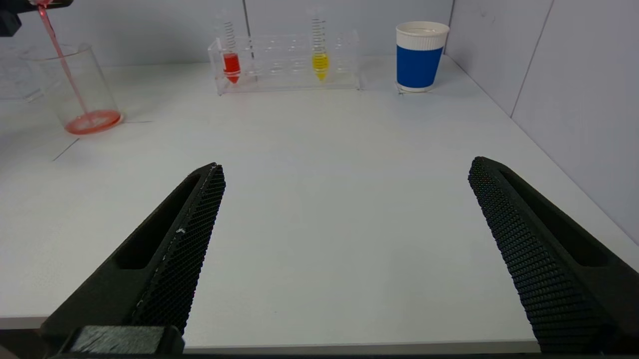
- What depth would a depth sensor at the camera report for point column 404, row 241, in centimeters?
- 27.8 centimetres
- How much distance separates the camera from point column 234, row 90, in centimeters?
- 54.6 centimetres
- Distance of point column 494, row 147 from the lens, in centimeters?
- 38.8 centimetres
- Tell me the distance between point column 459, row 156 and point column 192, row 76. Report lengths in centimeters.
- 50.5 centimetres
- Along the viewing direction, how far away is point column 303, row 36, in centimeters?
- 65.1 centimetres
